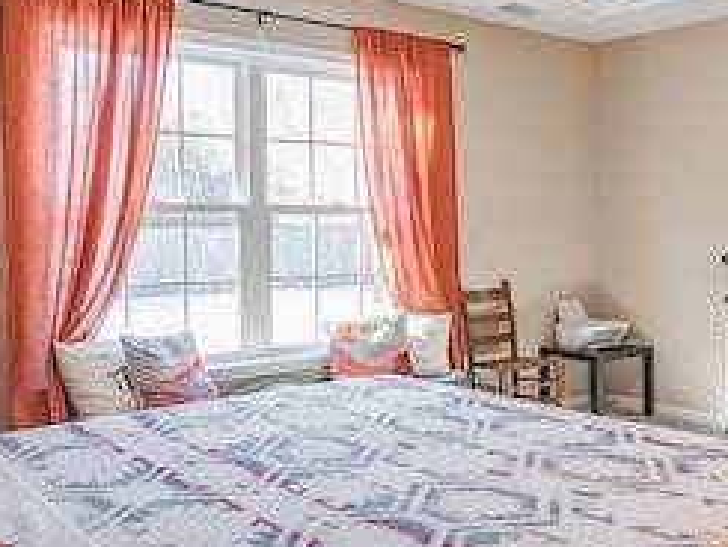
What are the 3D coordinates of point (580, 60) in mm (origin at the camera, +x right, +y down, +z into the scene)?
(1447, -1433, 5833)

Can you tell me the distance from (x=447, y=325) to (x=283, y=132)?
134 cm

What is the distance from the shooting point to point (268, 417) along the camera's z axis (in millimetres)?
3018

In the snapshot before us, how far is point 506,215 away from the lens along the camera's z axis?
18.1 feet

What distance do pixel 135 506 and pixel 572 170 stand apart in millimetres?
4246

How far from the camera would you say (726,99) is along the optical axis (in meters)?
5.03

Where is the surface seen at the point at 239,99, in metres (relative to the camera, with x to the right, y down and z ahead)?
(-0.59, -0.89, 4.80)

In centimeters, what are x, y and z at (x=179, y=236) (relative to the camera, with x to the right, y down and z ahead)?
(-83, -19, 466)

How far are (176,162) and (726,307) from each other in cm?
307

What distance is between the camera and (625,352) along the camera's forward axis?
5.38 m

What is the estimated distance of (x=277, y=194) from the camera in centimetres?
490

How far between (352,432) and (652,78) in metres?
3.76

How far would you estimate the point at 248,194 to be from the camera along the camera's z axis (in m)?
4.81

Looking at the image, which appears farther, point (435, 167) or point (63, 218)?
point (435, 167)

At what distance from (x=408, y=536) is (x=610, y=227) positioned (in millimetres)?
4429

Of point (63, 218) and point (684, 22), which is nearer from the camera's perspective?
point (63, 218)

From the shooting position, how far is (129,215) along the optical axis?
4.29 meters

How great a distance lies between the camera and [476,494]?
2042 millimetres

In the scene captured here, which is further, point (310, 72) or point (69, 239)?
point (310, 72)

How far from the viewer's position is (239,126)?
4.81 meters

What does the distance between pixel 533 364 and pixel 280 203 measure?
5.42 feet
